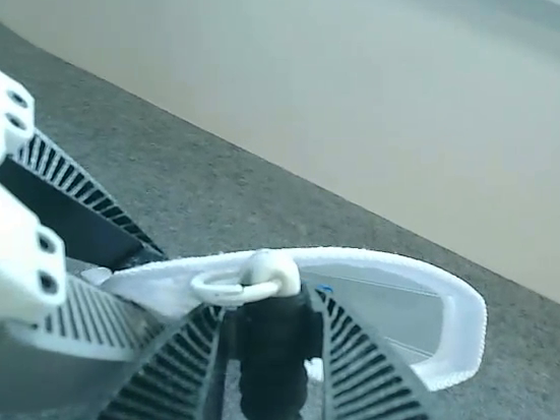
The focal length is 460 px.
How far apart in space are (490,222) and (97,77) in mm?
507

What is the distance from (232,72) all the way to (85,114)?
0.557 ft

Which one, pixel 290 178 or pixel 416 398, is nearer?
pixel 416 398

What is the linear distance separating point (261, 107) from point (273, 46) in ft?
0.237

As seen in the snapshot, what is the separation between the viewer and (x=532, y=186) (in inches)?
17.92

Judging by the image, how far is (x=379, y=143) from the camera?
0.504 m

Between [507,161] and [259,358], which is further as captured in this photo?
[507,161]

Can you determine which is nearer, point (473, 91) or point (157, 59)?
point (473, 91)

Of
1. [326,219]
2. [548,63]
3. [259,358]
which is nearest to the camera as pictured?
[259,358]

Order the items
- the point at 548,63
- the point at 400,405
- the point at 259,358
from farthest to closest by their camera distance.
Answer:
the point at 548,63 > the point at 259,358 > the point at 400,405

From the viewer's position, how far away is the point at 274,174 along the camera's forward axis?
21.18 inches

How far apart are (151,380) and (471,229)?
0.475 meters

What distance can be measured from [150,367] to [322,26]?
444 millimetres

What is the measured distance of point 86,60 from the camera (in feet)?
2.049

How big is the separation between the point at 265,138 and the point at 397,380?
1.623 ft

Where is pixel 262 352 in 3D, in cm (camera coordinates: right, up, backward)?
(-0.4, -3.6, -11.8)

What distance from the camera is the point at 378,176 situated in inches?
20.57

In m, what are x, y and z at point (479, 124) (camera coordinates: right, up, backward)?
(0.198, 0.085, -0.451)

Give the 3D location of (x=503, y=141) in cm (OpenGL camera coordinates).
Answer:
(22.2, 6.7, -44.8)

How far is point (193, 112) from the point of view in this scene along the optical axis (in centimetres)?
59.2

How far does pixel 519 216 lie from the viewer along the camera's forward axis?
473 millimetres

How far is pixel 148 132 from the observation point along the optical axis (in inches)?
20.87

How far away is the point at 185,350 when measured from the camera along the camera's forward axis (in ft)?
0.322
